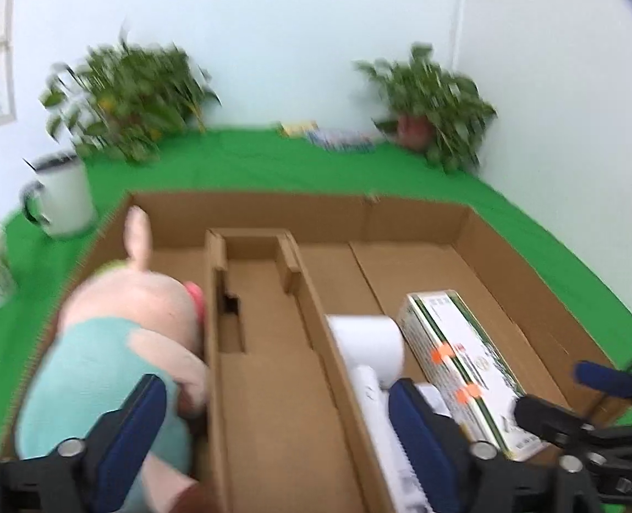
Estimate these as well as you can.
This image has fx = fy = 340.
dist point (327, 345) to point (289, 405) in mm? 46
What depth would a depth sensor at the camera report for point (345, 112) in mm? 1115
Which of point (327, 345) or point (413, 250) is the shorter distance from the camera? point (327, 345)
